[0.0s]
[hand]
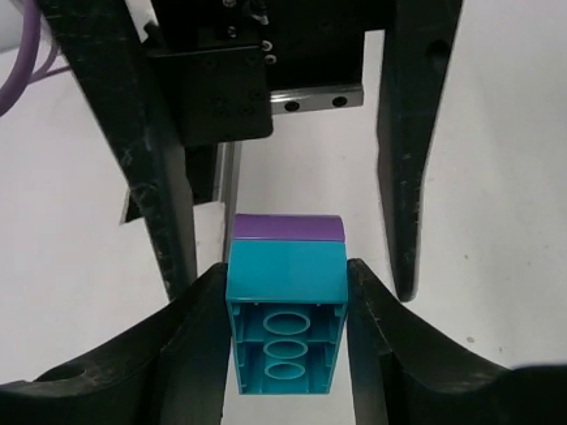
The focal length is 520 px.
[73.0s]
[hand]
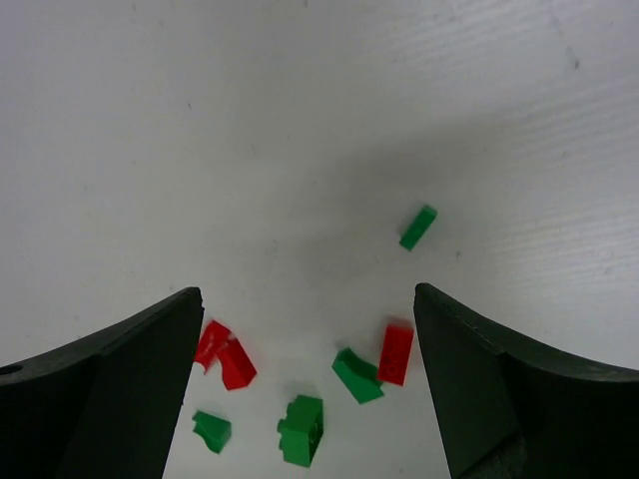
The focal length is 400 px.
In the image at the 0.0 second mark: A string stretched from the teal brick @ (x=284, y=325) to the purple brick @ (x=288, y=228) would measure 2.7 centimeters.
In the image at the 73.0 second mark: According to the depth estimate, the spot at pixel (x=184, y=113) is 22.9 centimeters from the camera.
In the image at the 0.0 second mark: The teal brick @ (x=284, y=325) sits 14.5 centimeters from the camera.
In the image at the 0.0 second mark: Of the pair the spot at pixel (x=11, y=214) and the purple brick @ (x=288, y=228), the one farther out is the spot at pixel (x=11, y=214).
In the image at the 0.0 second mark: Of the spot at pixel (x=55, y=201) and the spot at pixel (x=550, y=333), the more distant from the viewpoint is the spot at pixel (x=55, y=201).
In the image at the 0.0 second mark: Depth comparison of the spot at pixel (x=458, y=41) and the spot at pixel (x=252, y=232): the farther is the spot at pixel (x=458, y=41).
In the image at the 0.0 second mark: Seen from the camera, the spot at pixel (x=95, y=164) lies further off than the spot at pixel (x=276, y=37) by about 48.0 centimeters.
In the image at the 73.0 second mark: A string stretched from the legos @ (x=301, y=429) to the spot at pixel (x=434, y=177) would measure 17.9 centimeters.
